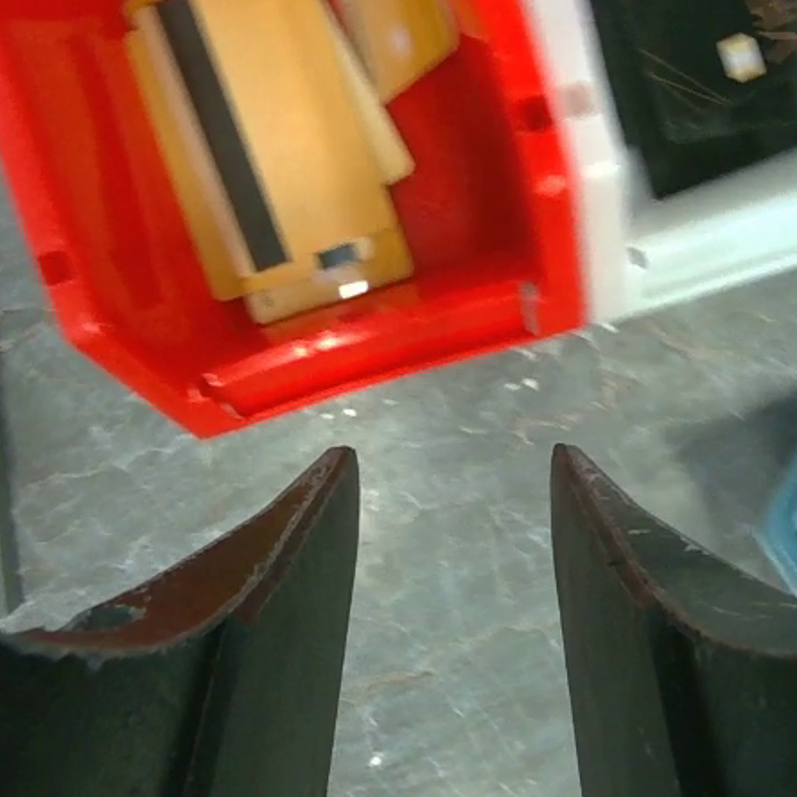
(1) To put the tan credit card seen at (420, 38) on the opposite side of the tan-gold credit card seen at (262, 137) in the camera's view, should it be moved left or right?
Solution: Left
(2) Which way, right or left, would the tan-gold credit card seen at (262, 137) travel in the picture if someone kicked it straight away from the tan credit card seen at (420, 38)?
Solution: Left
